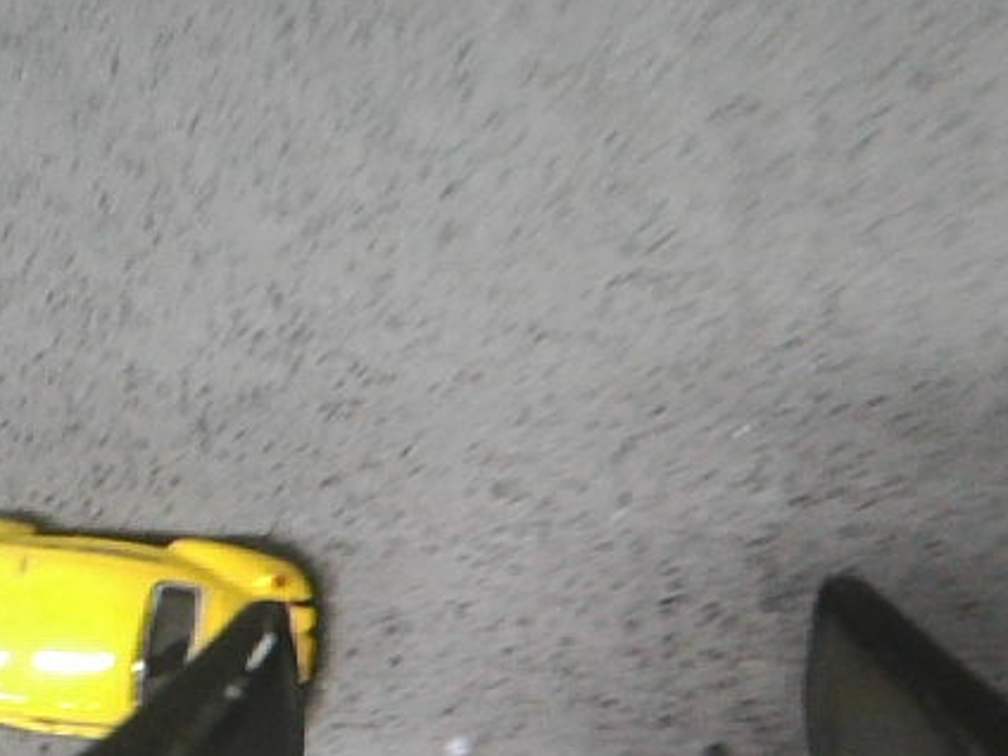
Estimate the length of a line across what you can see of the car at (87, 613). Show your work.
Physical size ≈ 4.1 cm
Edges: (78, 733), (93, 538)
Size in the image = √((93 - 78)² + (733 - 538)²) = 196 px
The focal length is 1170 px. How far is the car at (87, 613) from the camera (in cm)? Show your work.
Distance from the camera = focal length · physical size / size in the image = 1170 · 4.1 / 196 = 24.5 cm
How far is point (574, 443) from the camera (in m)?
0.28
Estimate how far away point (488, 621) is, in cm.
26.6
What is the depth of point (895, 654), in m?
0.10
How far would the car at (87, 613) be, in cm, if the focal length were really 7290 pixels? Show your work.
Distance from the camera = focal length · physical size / size in the image = 7290 · 4.1 / 196 = 152.5 cm
